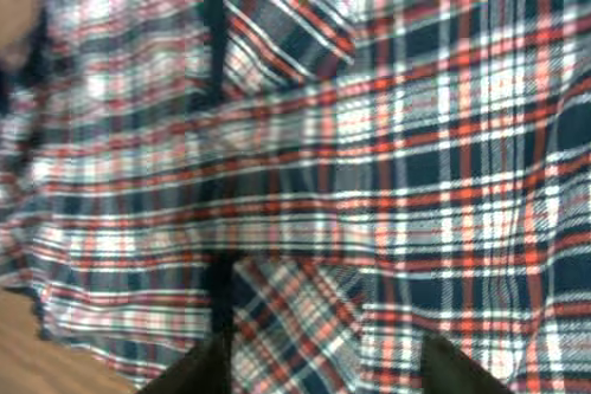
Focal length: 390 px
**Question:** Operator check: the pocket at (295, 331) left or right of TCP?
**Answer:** left

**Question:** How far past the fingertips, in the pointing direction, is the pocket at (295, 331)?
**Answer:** 0.137m

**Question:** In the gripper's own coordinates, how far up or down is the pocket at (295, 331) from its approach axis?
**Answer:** 0.117m down

